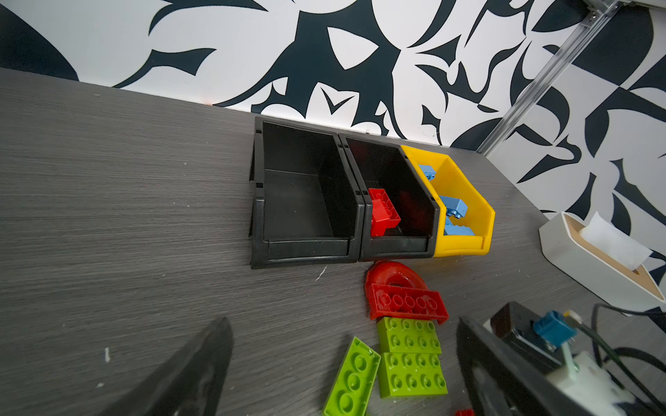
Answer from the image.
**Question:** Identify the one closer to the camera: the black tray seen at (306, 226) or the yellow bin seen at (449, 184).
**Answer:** black tray

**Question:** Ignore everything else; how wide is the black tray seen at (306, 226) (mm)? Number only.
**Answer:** 120

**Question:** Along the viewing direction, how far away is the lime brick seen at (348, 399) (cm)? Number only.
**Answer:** 20.2

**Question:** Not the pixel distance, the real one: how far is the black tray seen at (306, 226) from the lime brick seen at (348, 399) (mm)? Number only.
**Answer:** 182

